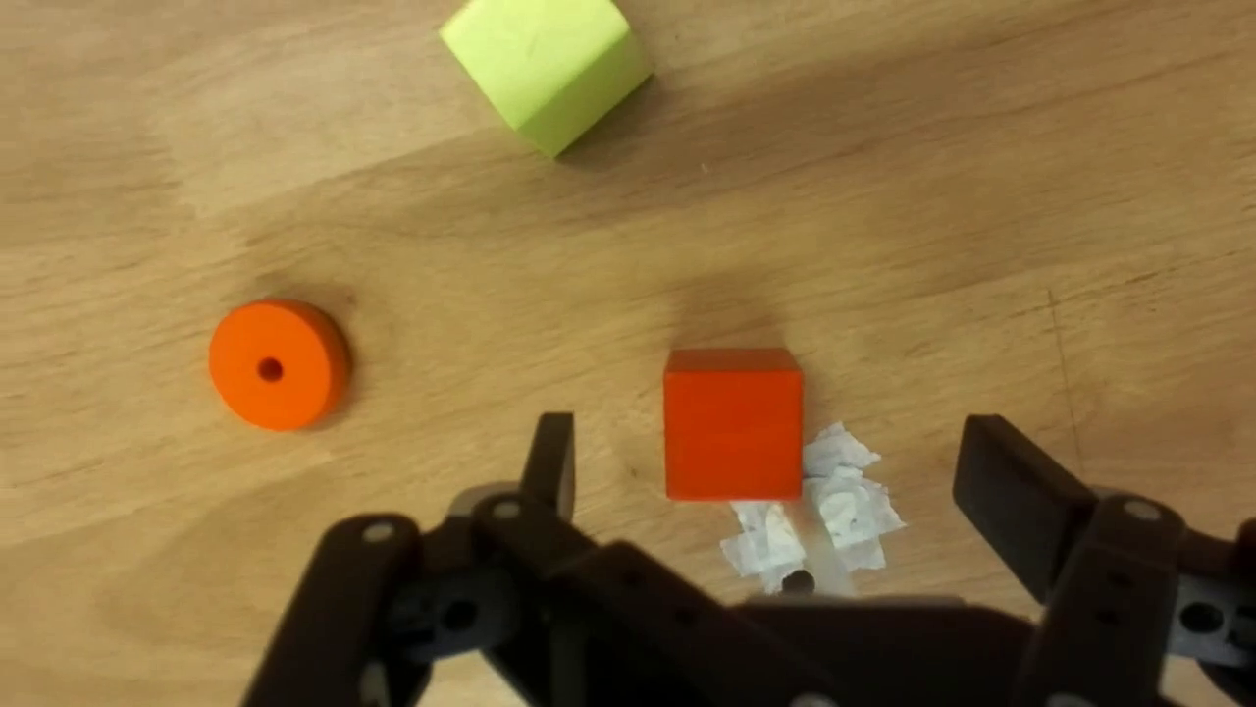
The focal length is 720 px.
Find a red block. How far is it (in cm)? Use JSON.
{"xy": [734, 432], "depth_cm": 16.7}
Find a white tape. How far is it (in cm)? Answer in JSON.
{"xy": [852, 525], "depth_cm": 19.8}
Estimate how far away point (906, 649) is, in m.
0.088
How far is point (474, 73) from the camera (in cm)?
15.7
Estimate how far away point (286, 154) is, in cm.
19.4
